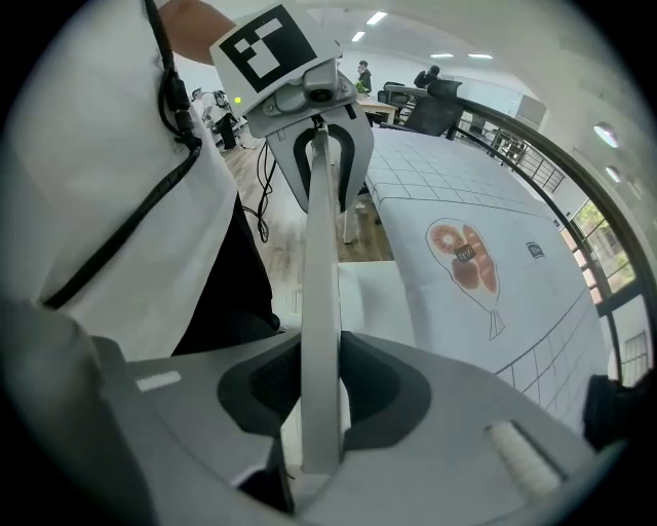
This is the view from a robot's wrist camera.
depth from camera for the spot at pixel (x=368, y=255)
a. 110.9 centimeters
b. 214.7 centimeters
a.
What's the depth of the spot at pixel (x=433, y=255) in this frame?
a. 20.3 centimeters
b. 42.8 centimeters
a.
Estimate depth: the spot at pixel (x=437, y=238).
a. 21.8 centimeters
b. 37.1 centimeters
a.
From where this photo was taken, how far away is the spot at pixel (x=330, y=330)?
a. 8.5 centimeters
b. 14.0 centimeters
a.
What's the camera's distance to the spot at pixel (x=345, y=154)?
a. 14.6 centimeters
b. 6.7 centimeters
a.
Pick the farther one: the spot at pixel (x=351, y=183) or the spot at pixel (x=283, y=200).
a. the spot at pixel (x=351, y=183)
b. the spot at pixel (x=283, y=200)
b.
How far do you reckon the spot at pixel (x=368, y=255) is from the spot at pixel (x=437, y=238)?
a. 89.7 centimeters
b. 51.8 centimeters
a.
